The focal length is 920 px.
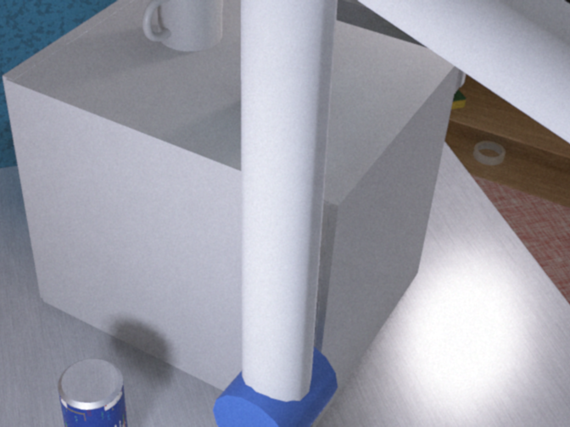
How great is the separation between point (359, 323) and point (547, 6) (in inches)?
23.50

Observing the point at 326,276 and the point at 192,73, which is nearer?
the point at 326,276

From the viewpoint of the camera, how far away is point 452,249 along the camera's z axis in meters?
1.301

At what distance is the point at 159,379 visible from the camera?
109.8 cm

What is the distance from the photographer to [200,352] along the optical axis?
3.504 ft

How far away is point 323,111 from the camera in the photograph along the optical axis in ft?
2.171

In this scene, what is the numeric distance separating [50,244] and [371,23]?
49.3 centimetres

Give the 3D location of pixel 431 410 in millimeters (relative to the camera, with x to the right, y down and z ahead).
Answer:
(170, 230, 1085)

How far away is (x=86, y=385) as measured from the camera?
0.932 m

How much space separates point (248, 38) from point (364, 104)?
0.355 meters

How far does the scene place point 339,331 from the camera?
100.0 cm

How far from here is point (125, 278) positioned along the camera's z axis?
106.1cm

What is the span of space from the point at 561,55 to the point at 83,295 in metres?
0.753

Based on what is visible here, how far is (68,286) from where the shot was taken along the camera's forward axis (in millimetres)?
1133

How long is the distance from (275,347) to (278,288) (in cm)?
7.1

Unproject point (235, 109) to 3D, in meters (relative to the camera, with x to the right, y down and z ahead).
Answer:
(-0.051, -0.106, 0.944)

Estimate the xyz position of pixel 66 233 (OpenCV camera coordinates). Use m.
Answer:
(-0.255, 0.023, 1.070)

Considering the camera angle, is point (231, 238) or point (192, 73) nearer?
point (231, 238)

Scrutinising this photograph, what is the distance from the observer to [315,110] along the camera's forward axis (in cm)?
65.2

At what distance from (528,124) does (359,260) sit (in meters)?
1.963
